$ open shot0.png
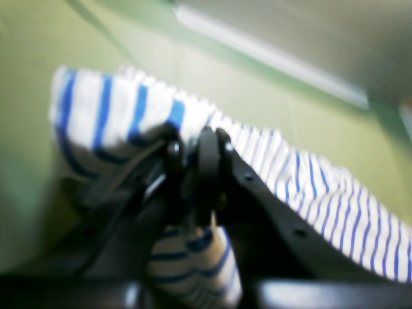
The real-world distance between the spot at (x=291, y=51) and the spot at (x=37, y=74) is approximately 54.9 cm.
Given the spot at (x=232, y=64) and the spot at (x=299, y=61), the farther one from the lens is the spot at (x=299, y=61).
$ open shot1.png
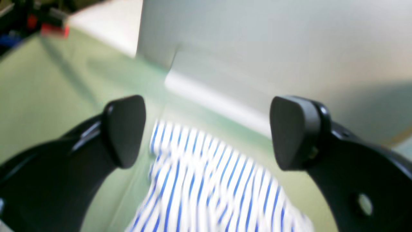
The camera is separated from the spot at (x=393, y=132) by 49.4 cm.
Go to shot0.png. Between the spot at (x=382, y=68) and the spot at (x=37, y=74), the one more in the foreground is the spot at (x=37, y=74).
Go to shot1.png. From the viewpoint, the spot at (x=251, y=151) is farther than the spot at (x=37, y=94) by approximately 12.6 cm.
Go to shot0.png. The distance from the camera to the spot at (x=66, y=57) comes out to 34.1 cm.
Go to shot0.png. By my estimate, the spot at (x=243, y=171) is 9.0 cm from the camera.
